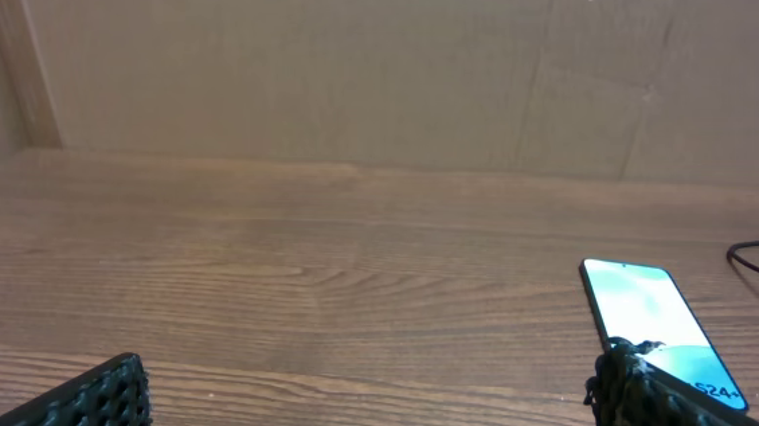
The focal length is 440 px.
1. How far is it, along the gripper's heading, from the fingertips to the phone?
0.216 m
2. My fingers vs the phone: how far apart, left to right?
Right 0.232 m
